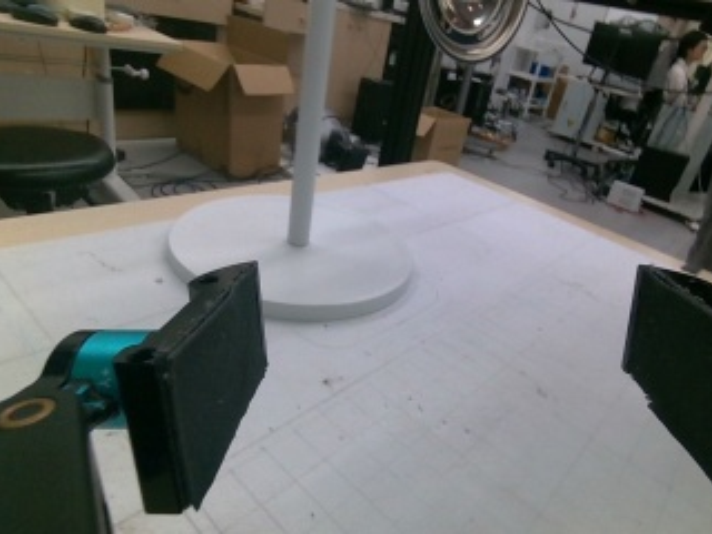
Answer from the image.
Check which of the pole at pixel <308, 123> and the point at <461, 121> is farther from the camera.
Answer: The farther one is the point at <461, 121>.
the camera and the point at <597, 401> more than 800 mm apart?
Answer: no
Which is closer to where the photo was taken from, the point at <283, 461> or the point at <417, 412>?
Answer: The point at <283, 461> is closest.
If you measured straight from the point at <417, 412> to the pole at pixel <308, 123> with a ruler, what would you get? Roughly is fine.
Answer: They're about 232 mm apart.
